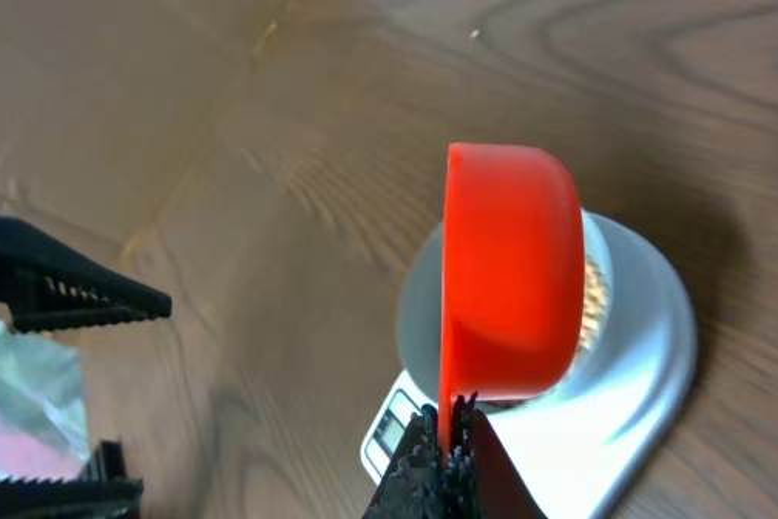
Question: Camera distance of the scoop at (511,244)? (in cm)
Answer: Around 9.8 centimeters.

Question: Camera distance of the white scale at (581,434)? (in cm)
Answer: Around 24.2 centimeters.

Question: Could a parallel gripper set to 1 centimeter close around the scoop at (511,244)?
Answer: No.

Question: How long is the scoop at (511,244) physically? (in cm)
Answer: Around 5.5 centimeters.

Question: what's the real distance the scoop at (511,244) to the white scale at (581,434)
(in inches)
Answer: Around 6.9 inches.

